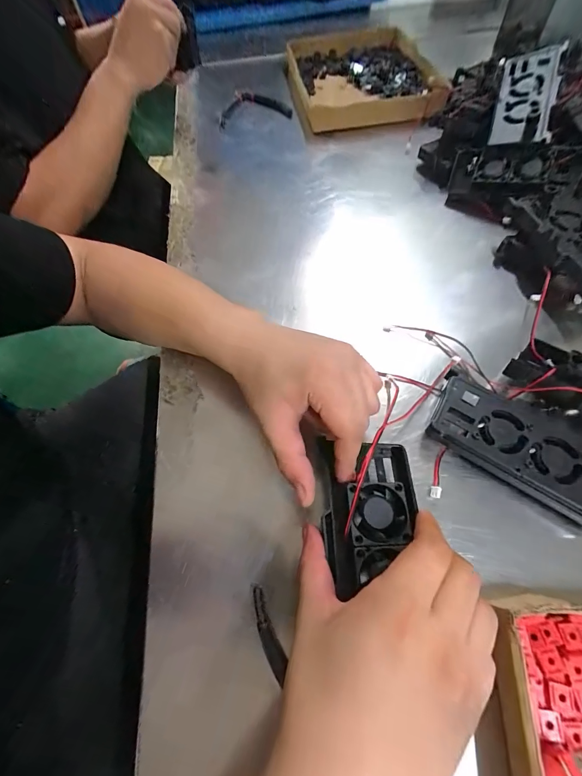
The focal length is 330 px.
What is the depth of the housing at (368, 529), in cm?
23.6
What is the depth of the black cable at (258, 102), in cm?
61.1
